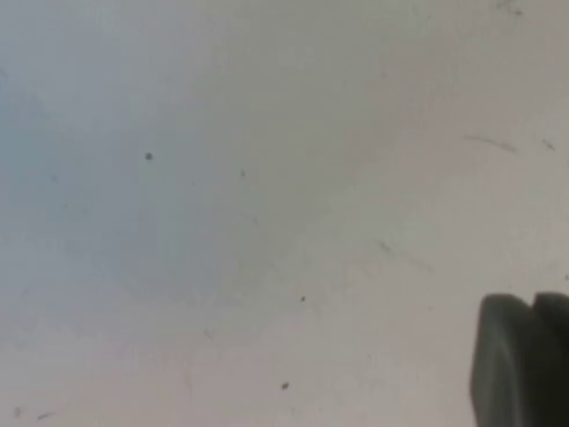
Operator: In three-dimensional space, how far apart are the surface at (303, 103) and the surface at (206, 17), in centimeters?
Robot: Somewhere around 7.2cm.
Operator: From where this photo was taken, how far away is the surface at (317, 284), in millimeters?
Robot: That's 316mm.
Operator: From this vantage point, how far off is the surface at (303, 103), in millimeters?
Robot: I'd say 345mm.
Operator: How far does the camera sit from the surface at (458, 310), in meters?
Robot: It's 0.309m away.
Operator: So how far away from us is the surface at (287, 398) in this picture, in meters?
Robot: Roughly 0.301m from the viewpoint.
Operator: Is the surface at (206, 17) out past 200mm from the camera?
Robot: Yep.
